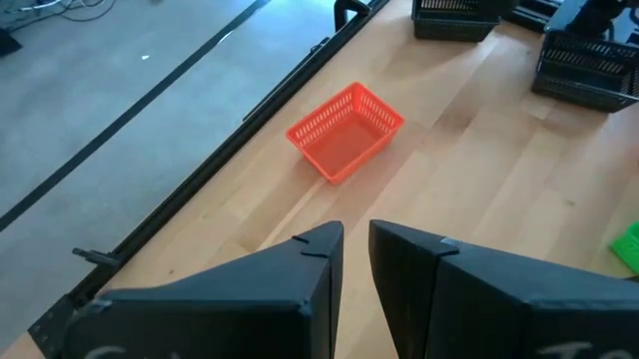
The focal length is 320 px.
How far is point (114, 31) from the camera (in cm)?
205.6
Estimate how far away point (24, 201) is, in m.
1.570
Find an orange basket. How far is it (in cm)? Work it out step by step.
Location: (343, 130)
Opposite edges: (324, 102), (369, 158)
Size in the image = √((369 − 324)² + (158 − 102)²) = 72 px
Physical size ≈ 11.9 cm
Distance = focal length × physical size / size in the image = 320 × 11.9 / 72 = 52.9 cm
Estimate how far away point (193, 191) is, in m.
0.529
